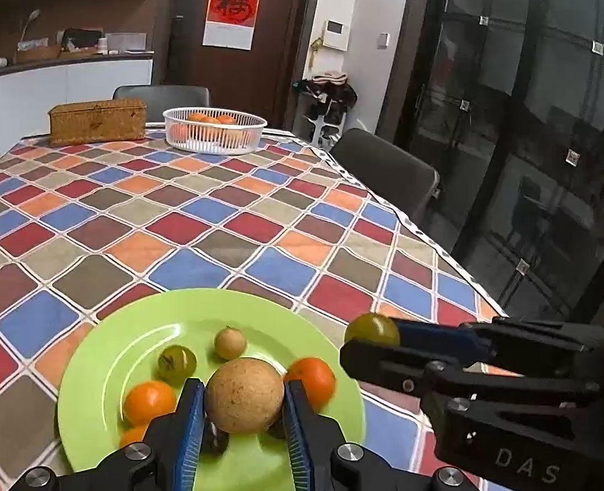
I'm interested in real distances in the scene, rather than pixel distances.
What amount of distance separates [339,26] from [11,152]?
2120mm

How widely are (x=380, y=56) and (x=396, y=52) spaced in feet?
0.511

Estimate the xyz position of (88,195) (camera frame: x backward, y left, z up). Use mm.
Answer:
(-456, 329, 93)

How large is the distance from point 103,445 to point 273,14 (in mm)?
2518

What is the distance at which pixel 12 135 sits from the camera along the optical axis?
1.263 meters

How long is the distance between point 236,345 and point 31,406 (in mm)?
167

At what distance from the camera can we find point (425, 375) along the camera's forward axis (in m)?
0.110

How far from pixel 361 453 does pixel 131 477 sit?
5.5cm

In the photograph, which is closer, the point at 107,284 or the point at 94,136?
the point at 107,284

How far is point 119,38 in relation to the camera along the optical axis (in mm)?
1473

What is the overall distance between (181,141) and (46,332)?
1.991 feet

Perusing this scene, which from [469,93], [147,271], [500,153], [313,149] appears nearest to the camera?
[147,271]

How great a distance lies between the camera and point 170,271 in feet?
1.108

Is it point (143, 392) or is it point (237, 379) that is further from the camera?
point (143, 392)

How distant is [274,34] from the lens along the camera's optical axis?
2.051 m

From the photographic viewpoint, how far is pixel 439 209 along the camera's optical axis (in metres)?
1.682

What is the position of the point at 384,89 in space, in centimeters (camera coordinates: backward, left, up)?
(-180.1, -50.7, 91.5)

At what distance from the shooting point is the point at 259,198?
1.828 ft

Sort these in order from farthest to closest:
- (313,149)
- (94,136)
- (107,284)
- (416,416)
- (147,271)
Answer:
(313,149) > (94,136) > (147,271) > (107,284) > (416,416)

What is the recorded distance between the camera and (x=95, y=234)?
36.7 cm

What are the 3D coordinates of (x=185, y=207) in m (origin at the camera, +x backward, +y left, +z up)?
(-0.477, 0.168, 0.060)

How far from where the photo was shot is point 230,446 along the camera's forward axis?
18.9 centimetres

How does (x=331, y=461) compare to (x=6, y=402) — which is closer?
(x=331, y=461)
